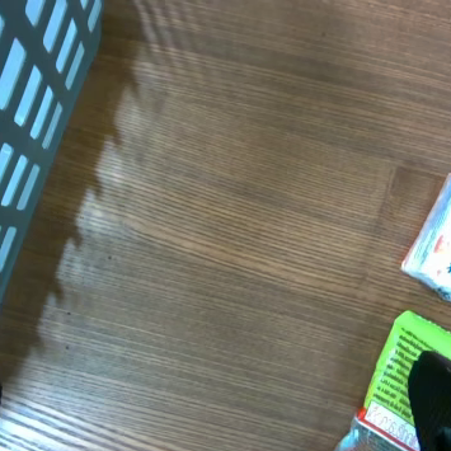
How far is the green packet at pixel x=416, y=336 from the end effector fingertips?
[A] 38.0cm
[B] 11.4cm
[C] 20.8cm
[D] 69.5cm
Answer: C
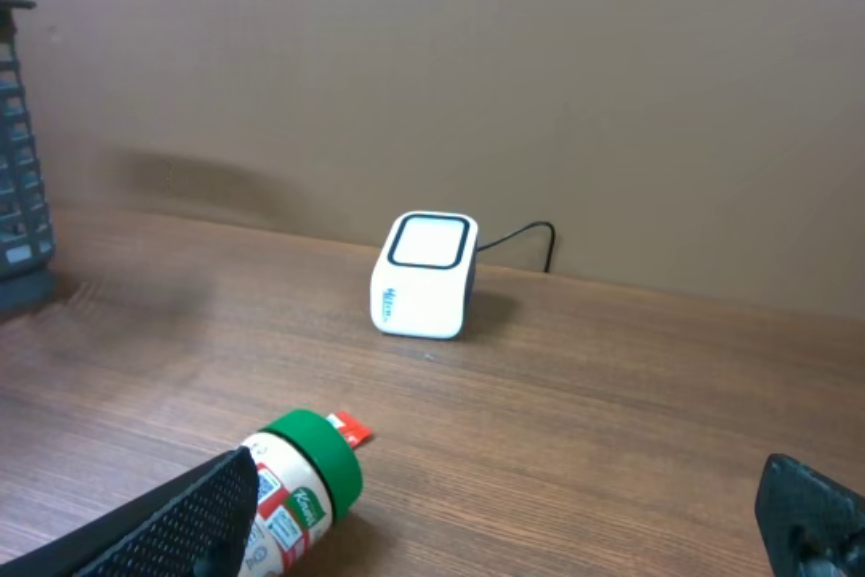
How far is the green lid at pixel x=300, y=427 from the end effector fingertips?
[A] 20.1cm
[B] 42.8cm
Answer: A
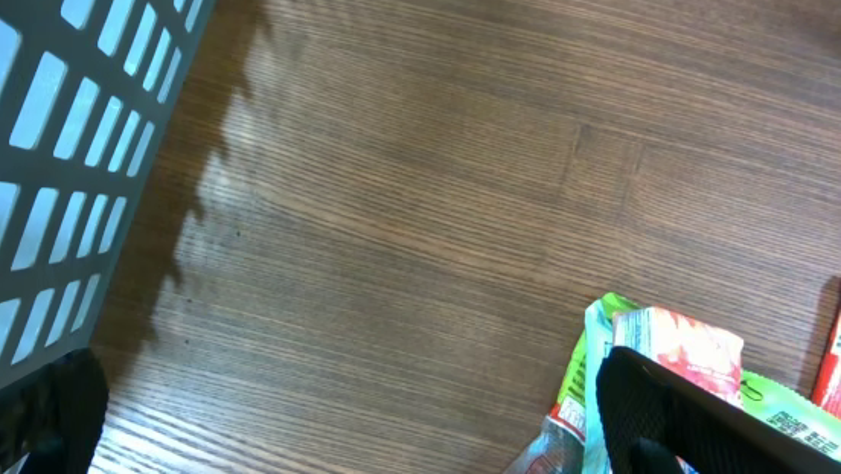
How far is the green packet at pixel x=774, y=404 from the end effector fingertips?
[A] 27.6cm
[B] 54.7cm
Answer: A
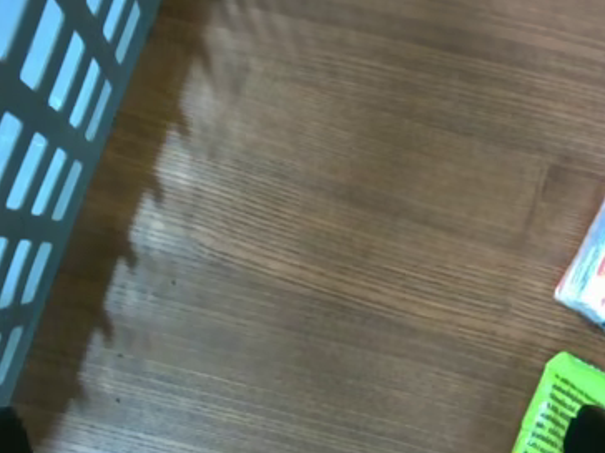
How far is the green packet at pixel x=577, y=385 from the end effector fingertips?
[A] 20.9cm
[B] 39.6cm
[C] 74.9cm
Answer: A
